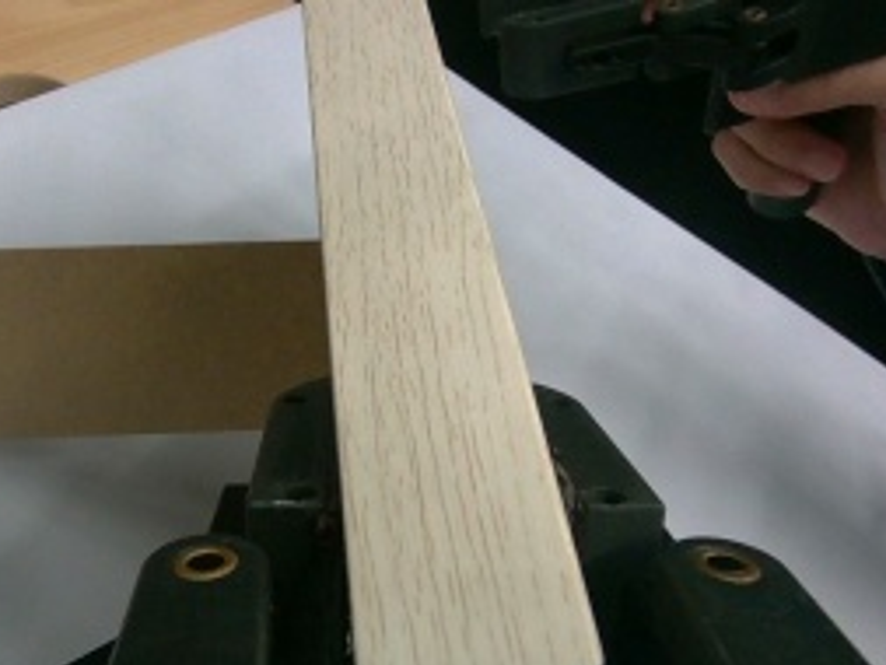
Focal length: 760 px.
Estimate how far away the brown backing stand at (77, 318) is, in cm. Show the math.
True span ≈ 5.8 cm
Opposite edges: (76, 250), (81, 436)
Span in pixels = sqrt((81 - 76)^2 + (436 - 250)^2) = 186 px
Depth = focal length * true span / span in pixels = 760 * 5.8 / 186 = 23.7 cm
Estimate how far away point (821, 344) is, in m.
0.494
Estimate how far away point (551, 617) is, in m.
0.065
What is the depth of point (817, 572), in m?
0.364
